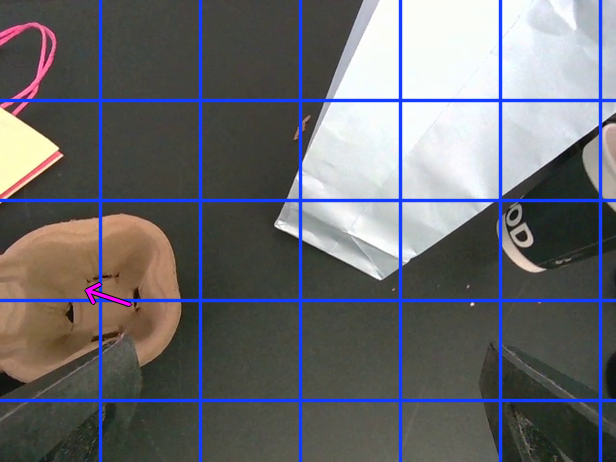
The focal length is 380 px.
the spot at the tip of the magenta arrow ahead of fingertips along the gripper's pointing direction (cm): 15
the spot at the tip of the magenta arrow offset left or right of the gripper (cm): 16 to the left
